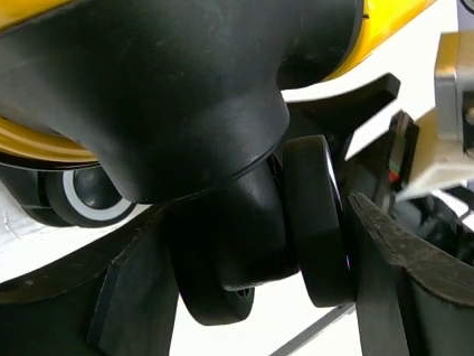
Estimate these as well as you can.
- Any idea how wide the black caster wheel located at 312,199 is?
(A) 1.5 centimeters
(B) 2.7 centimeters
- A
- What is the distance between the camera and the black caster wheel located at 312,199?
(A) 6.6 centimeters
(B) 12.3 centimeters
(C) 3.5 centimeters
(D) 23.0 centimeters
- B
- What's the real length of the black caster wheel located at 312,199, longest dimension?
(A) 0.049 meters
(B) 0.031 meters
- A
